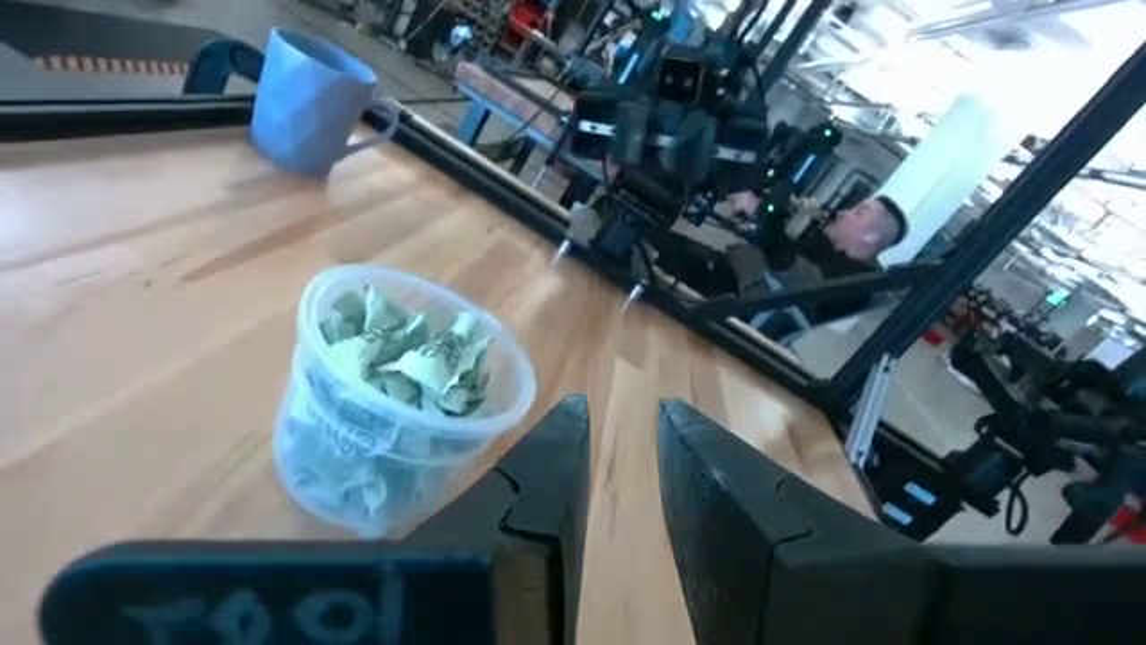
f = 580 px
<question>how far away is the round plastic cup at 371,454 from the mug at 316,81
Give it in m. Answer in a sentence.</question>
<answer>The direct distance between the mug at 316,81 and the round plastic cup at 371,454 works out to 0.381 metres.</answer>
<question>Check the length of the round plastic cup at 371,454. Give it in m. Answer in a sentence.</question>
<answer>Tip to tip, the round plastic cup at 371,454 measures about 0.118 metres.</answer>
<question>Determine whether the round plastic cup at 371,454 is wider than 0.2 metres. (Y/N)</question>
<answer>N</answer>
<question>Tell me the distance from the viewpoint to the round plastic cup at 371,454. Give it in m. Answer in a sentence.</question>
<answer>From the look of it, the round plastic cup at 371,454 is 0.215 metres from the camera.</answer>
